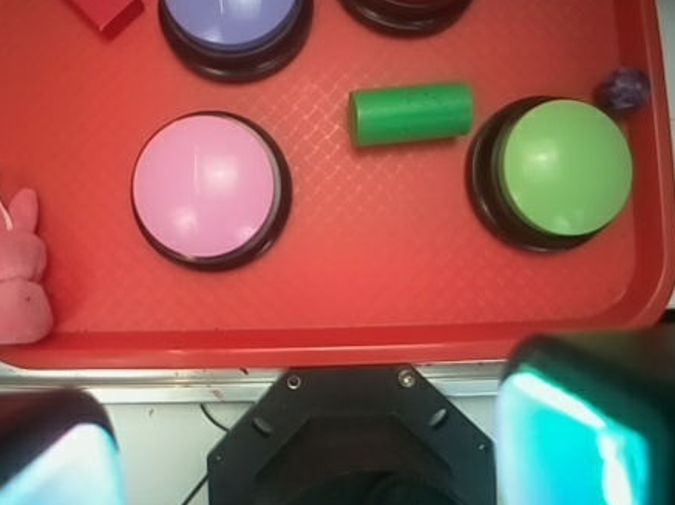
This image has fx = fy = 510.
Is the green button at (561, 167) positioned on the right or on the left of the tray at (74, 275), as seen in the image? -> Right
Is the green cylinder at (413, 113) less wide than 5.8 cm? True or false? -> True
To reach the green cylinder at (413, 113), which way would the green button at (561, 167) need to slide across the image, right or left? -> Left
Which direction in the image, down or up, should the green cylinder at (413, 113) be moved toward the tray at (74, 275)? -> Down
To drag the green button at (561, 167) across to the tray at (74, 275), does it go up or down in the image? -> Down
